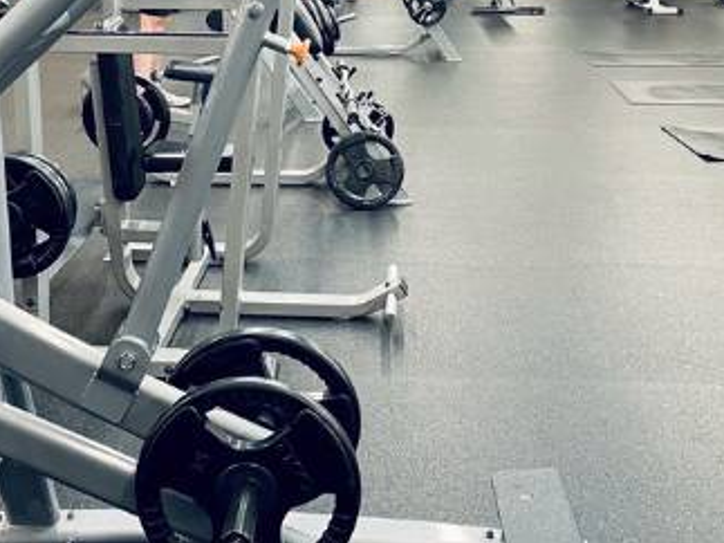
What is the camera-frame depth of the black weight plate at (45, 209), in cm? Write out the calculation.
Edges: (22, 153), (33, 278)
Physical span across the line of sight ≈ 25.2 cm
Apparent span = √((33 - 22)² + (278 - 153)²) = 125 px
Focal length ≈ 1120 px
Distance = focal length × physical span / apparent span = 1120 × 25.2 / 125 = 225.8 cm
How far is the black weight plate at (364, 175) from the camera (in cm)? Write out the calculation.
Edges: (365, 129), (364, 211)
Physical span across the line of sight ≈ 30.0 cm
Apparent span = √((365 - 364)² + (211 - 129)²) = 82 px
Distance = focal length × physical span / apparent span = 1120 × 30.0 / 82 = 409.8 cm
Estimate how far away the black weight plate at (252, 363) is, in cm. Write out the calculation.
Edges: (172, 366), (361, 428)
Physical span across the line of sight ≈ 29.5 cm
Apparent span = √((361 - 172)² + (428 - 366)²) = 199 px
Distance = focal length × physical span / apparent span = 1120 × 29.5 / 199 = 166.0 cm
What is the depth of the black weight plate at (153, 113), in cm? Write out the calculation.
Edges: (140, 77), (148, 148)
Physical span across the line of sight ≈ 22.5 cm
Apparent span = √((148 - 140)² + (148 - 77)²) = 71 px
Distance = focal length × physical span / apparent span = 1120 × 22.5 / 71 = 354.9 cm
